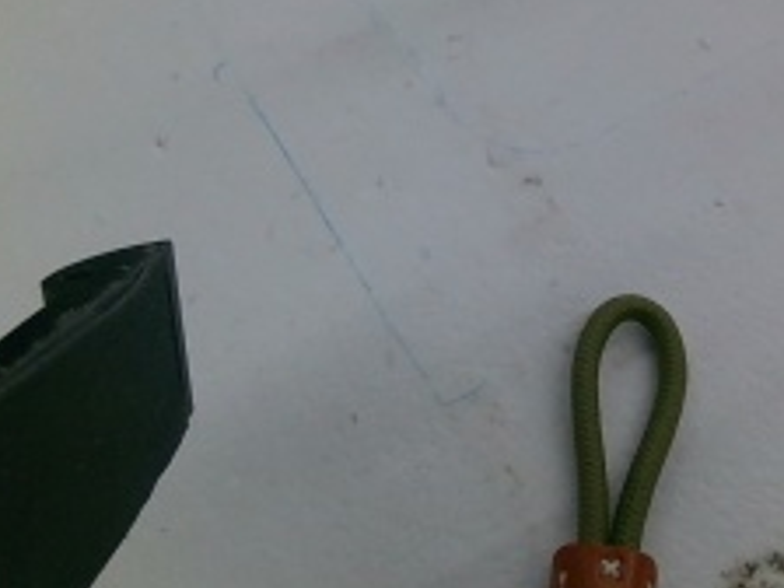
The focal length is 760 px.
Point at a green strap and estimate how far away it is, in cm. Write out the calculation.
Position in the image: (628, 309)
Edge pixels: (628, 295), (628, 544)
Size in pixels = 544 - 295 = 249 px
Actual size ≈ 6.2 cm
Depth = focal length · actual size / size in pixels = 760 · 6.2 / 249 = 18.9 cm
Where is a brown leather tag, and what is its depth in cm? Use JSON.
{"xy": [603, 575], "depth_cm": 16.6}
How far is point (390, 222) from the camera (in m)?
0.229
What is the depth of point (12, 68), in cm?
26.4
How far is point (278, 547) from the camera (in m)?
0.182
